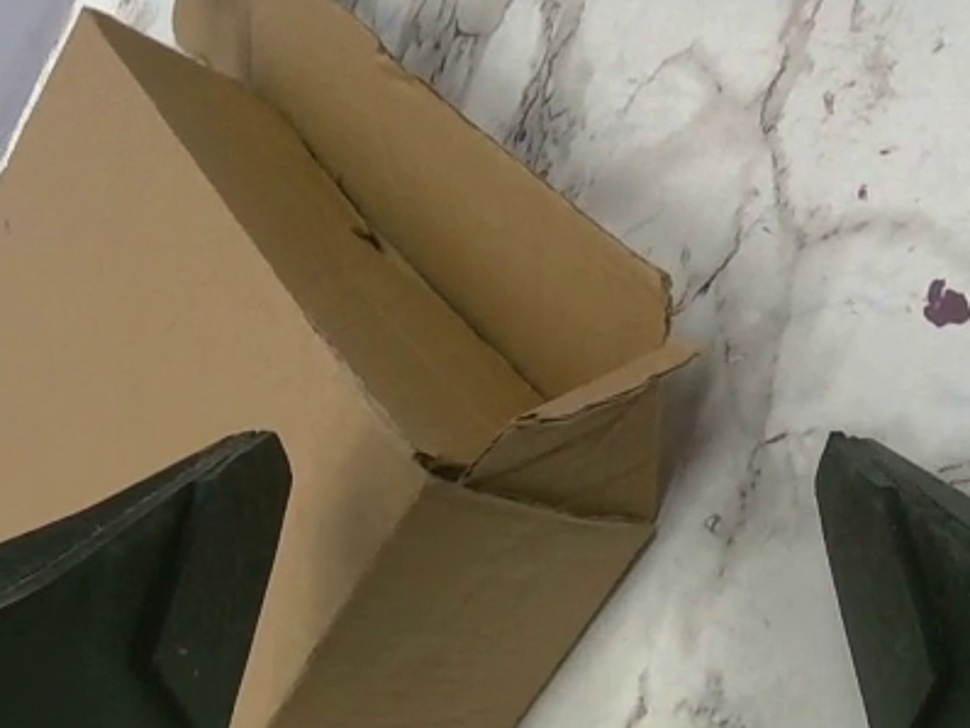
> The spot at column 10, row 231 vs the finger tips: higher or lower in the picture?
higher
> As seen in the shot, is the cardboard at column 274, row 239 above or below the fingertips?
above
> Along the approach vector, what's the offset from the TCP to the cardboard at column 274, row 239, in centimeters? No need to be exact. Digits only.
7
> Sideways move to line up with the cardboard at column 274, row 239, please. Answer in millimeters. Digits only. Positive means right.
-62
